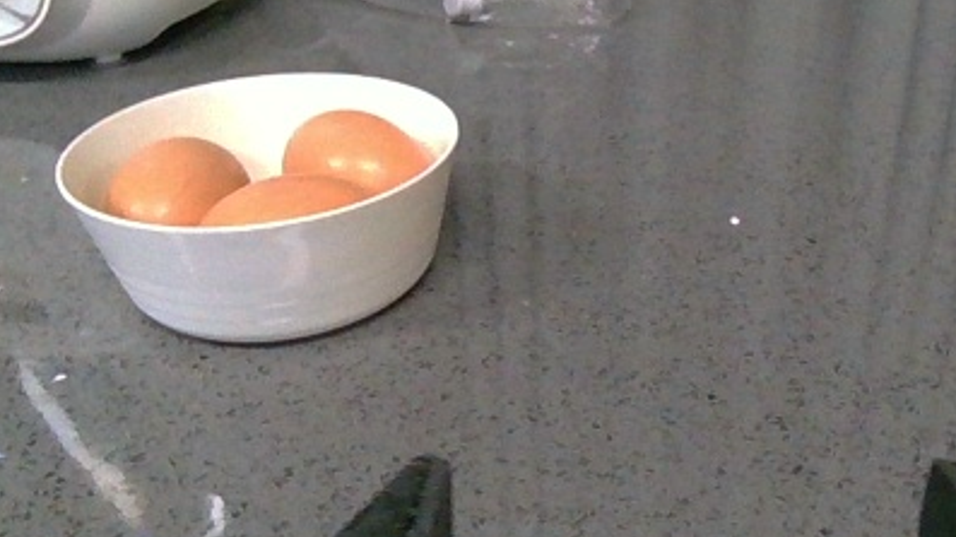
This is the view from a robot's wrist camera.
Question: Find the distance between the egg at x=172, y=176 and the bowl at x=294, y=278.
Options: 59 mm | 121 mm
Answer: 59 mm

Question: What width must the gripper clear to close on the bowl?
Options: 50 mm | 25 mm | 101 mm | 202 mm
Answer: 101 mm

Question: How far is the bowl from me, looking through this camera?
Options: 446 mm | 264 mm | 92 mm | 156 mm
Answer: 264 mm

